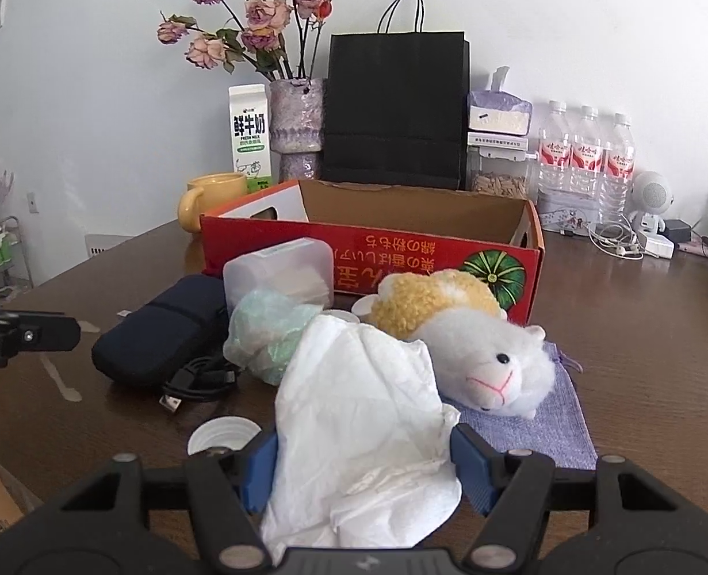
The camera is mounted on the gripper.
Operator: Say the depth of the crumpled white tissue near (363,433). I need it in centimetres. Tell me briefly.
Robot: 13.1 cm.
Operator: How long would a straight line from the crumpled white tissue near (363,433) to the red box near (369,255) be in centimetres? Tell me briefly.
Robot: Looks like 24.4 cm.
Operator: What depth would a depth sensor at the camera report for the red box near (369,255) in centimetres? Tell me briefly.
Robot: Its depth is about 36.3 cm.
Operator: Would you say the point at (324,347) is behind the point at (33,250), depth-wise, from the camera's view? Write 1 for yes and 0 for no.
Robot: 0
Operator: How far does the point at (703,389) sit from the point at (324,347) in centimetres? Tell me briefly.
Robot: I get 30.9 cm.
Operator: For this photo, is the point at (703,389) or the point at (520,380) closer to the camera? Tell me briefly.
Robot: The point at (520,380), it seems.
